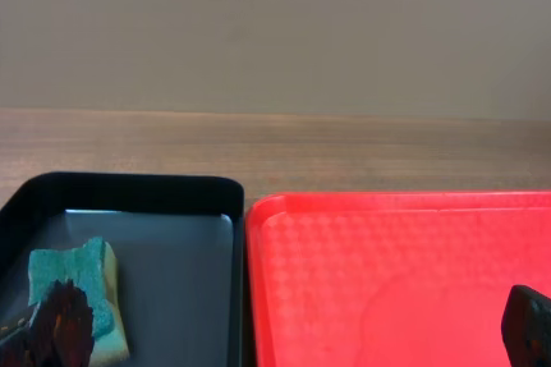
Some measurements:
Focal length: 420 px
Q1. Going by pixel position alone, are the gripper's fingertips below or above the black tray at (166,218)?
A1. below

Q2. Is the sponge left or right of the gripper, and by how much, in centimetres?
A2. left: 14.6

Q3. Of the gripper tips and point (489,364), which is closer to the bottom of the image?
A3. point (489,364)

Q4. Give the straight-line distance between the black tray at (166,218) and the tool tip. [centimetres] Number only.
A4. 31.0

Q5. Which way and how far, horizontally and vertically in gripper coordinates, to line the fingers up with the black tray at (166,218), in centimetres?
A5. left: 12.0, down: 14.2

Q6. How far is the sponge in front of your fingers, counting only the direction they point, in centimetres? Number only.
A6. 15.3

